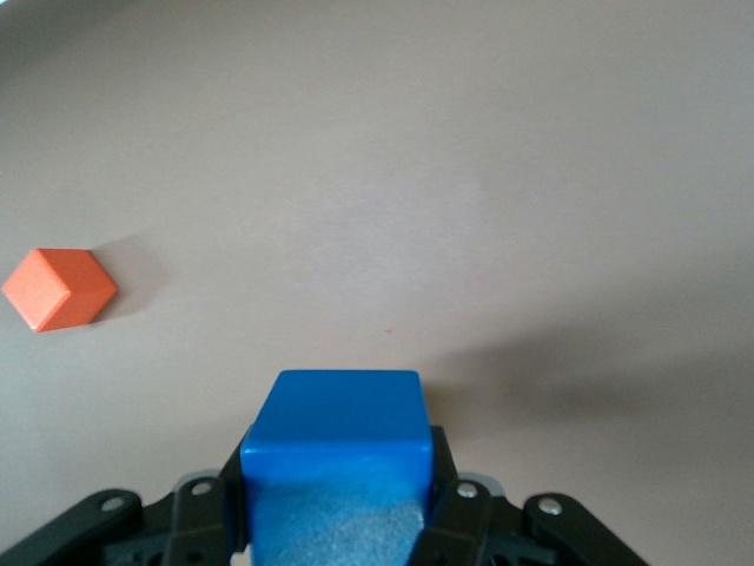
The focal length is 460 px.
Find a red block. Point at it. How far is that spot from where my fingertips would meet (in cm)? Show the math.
Where the fingertips would meet: at (349, 451), depth ≈ 16.4 cm
Red block: at (59, 288), depth ≈ 35.6 cm
Forward = object depth - fingertip depth = 35.6 - 16.4 = 19.2 cm
Right of the fingertips ≈ -24.2 cm
Down from the fingertips ≈ -5.7 cm
Total distance = √(forward² + right² + down²) = √(19.2² + (-24.2)² + (-5.7)²) = 31.4 cm
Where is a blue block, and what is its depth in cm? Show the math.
Location: (336, 448)
Opposite edges: (242, 468), (431, 468)
Span in pixels = 431 - 242 = 189 px
Real span ≈ 5.1 cm
Distance = focal length × real span / span in pixels = 460 × 5.1 / 189 = 12.4 cm
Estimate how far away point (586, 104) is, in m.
0.302
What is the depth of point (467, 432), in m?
0.332
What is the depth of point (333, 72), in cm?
34.4
